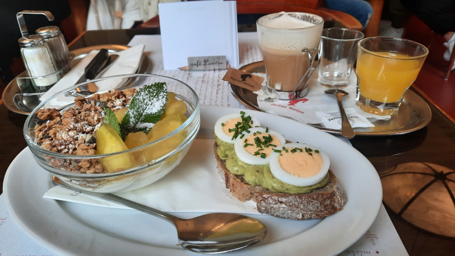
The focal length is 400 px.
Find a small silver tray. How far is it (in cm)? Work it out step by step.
Location: (393, 126)
Opposite edges: (231, 89), (427, 123)
Span in pixels = √((427 − 231)² + (123 − 89)²) = 199 px
True span ≈ 21.4 cm
Depth = focal length × true span ÷ span in pixels = 400 × 21.4 ÷ 199 = 43.0 cm
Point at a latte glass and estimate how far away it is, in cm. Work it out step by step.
Location: (290, 50)
Opposite edges: (288, 98), (291, 13)
Span in pixels = √((291 − 288)² + (98 − 13)²) = 85 px
True span ≈ 10.1 cm
Depth = focal length × true span ÷ span in pixels = 400 × 10.1 ÷ 85 = 47.5 cm
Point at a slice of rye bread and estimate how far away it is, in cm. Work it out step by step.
Location: (284, 200)
Opposite edges: (225, 184), (342, 207)
Span in pixels = √((342 − 225)² + (207 − 184)²) = 119 px
True span ≈ 8.9 cm
Depth = focal length × true span ÷ span in pixels = 400 × 8.9 ÷ 119 = 29.9 cm
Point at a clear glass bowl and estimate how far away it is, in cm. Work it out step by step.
Location: (144, 155)
Opposite edges: (33, 156), (199, 126)
Span in pixels = √((199 − 33)² + (156 − 126)²) = 169 px
True span ≈ 13.0 cm
Depth = focal length × true span ÷ span in pixels = 400 × 13.0 ÷ 169 = 30.8 cm
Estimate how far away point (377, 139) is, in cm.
39.8
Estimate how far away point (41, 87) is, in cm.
53.3
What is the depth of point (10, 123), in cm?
44.7
